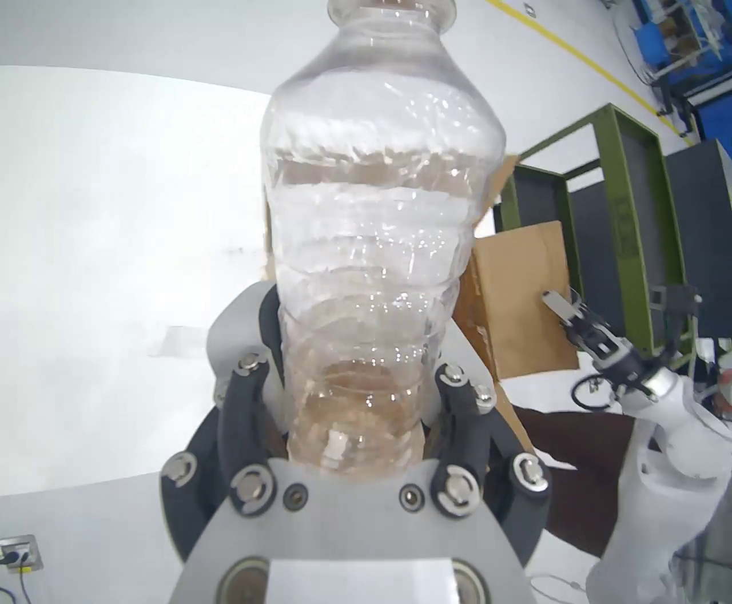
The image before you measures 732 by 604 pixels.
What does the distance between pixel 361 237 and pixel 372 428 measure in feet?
0.194

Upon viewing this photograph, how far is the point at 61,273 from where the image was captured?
1.109 feet

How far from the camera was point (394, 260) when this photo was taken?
3.17 inches

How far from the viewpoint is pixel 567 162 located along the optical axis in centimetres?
190.3

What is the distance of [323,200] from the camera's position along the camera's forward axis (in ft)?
0.251

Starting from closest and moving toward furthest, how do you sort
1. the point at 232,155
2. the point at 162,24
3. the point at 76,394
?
the point at 76,394 < the point at 232,155 < the point at 162,24

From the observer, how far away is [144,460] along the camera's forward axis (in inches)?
14.30

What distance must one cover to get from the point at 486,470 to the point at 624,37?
5.166 metres

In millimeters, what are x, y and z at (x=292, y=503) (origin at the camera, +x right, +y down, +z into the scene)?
(-14, 43, 58)

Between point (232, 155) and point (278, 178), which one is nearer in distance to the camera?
point (278, 178)

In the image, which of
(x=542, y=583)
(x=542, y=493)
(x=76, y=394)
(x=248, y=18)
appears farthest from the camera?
(x=542, y=583)

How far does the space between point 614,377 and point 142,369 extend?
643mm

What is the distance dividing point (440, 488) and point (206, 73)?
4.682 ft

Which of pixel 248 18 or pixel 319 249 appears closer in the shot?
pixel 319 249

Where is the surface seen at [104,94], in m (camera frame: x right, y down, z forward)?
(-0.374, -0.312, 0.364)

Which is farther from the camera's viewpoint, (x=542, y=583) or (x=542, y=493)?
(x=542, y=583)

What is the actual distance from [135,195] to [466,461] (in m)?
0.507

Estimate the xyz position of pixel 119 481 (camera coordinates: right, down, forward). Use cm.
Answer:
(-37.3, 27.8, 39.9)

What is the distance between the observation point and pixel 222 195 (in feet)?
1.401

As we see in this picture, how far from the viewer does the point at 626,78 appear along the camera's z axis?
272.4cm

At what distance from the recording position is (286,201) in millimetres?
80

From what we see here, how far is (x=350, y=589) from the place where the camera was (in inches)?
1.78

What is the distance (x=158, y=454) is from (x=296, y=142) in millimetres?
474
